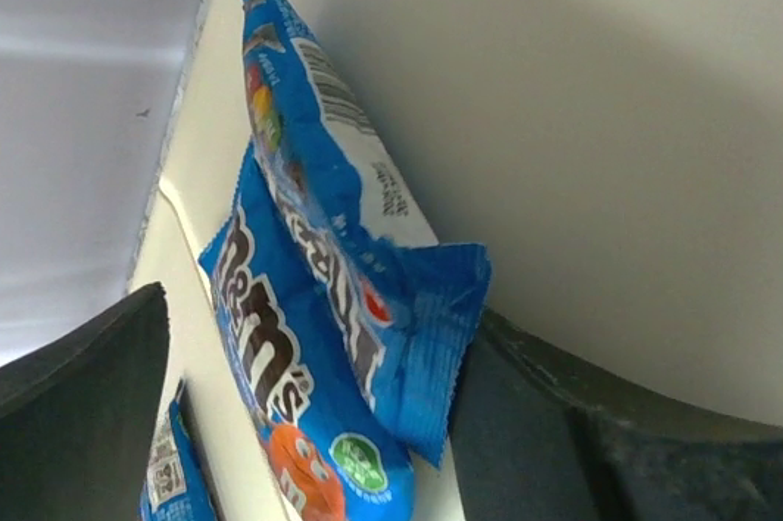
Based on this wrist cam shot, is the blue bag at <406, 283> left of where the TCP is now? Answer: No.
